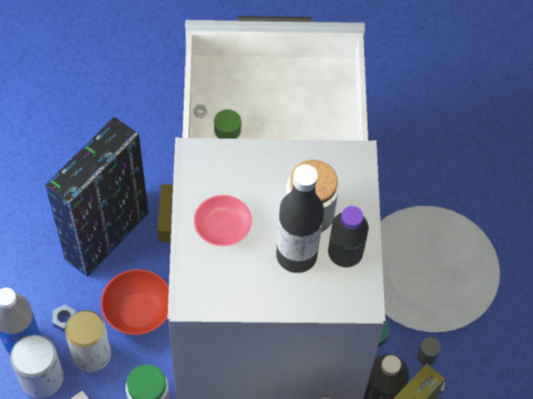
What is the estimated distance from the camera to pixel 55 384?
6.823 feet

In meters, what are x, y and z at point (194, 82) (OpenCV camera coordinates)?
(-0.117, -0.190, 2.019)

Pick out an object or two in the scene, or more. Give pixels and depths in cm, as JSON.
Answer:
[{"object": "nut", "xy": [59, 313], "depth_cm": 216.4}]

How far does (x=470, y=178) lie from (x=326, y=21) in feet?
1.466

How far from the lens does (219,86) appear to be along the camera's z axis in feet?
6.616

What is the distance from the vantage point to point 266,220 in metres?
1.813

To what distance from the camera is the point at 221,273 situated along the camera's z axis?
5.806 feet

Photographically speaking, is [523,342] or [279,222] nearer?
[279,222]

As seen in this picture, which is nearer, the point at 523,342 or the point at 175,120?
the point at 523,342

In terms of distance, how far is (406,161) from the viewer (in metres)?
2.346

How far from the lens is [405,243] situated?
225.7 centimetres

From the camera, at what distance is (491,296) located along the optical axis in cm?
219.8

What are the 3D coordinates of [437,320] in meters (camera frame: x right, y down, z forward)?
(0.300, 0.213, 2.178)

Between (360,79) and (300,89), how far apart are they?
11.0cm

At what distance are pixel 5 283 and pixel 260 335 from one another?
0.623 metres

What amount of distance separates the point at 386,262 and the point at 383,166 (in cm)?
20.3

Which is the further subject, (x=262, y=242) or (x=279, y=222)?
(x=262, y=242)

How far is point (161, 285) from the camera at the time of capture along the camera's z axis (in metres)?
2.175
